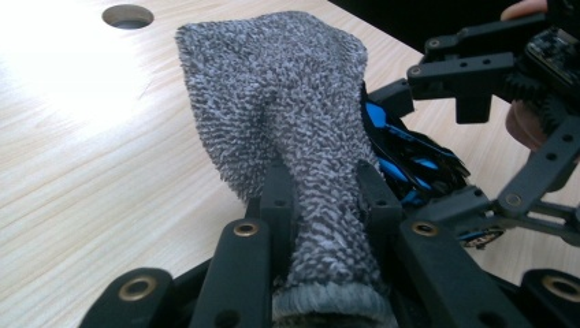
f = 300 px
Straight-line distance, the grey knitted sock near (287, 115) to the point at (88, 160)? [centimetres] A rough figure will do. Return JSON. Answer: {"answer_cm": 18}
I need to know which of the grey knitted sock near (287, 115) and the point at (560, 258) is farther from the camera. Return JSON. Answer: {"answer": "point at (560, 258)"}
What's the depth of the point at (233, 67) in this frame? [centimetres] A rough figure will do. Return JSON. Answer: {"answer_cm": 11}
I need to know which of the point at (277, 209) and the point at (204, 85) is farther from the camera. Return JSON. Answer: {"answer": "point at (204, 85)"}
